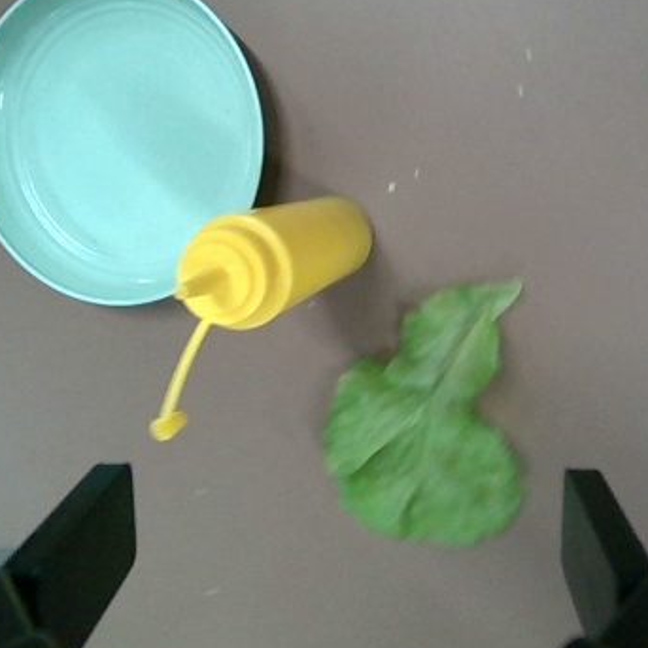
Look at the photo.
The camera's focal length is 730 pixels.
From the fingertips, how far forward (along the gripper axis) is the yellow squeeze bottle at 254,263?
0.123 m
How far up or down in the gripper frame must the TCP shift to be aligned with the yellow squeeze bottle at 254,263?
up by 0.028 m
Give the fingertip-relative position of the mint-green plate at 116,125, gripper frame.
left by 0.162 m, then up by 0.083 m, then forward by 0.296 m
